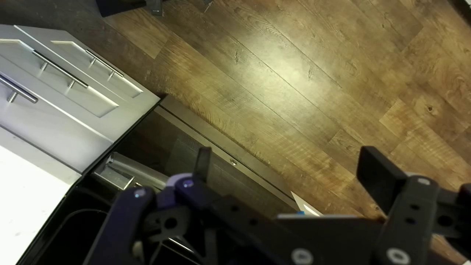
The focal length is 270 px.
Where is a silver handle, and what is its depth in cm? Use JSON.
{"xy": [17, 90], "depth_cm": 52.7}
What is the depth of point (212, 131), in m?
1.341
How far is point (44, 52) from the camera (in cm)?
81.5
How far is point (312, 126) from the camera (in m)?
1.466
